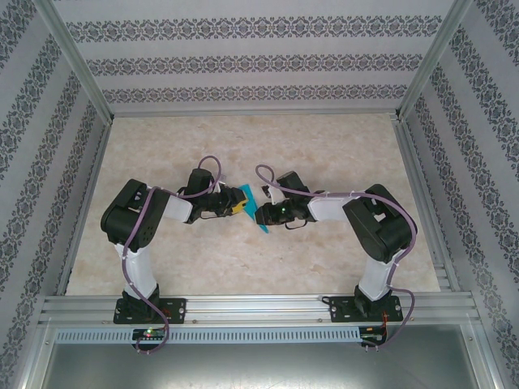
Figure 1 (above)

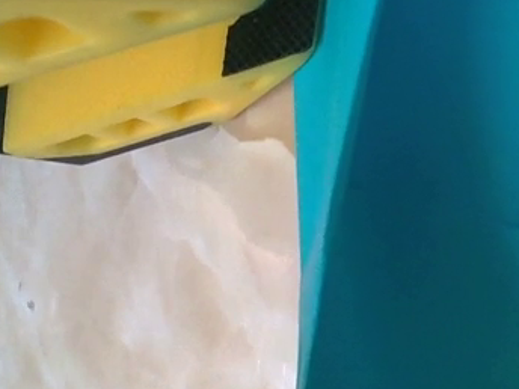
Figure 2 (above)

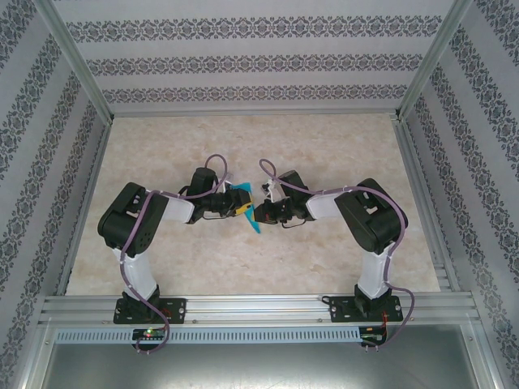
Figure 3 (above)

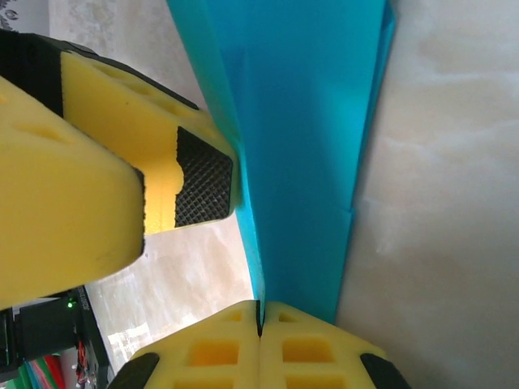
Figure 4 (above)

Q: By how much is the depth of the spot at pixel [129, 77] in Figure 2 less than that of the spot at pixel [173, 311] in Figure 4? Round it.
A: 3 in
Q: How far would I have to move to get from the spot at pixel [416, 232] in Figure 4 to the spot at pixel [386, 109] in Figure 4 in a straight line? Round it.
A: 1 in
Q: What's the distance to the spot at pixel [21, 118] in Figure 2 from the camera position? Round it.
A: 5 in
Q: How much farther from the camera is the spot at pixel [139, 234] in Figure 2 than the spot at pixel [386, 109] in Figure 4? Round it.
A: 3 in
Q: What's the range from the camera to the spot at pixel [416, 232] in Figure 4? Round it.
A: 3 in
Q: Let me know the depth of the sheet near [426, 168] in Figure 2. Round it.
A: 3 in
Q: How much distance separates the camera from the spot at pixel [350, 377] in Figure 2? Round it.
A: 3 in
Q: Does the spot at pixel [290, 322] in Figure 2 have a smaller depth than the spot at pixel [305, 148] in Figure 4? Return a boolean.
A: false
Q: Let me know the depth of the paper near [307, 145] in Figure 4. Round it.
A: 3 in
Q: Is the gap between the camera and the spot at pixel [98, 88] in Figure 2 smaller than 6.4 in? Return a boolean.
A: true
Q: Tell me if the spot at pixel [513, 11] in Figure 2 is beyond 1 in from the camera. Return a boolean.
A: true
